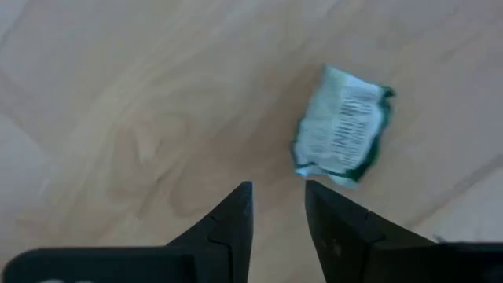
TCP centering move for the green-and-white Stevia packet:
2.7 centimetres to the right / 2.7 centimetres up
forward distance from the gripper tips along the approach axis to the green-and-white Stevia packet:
0.5 centimetres
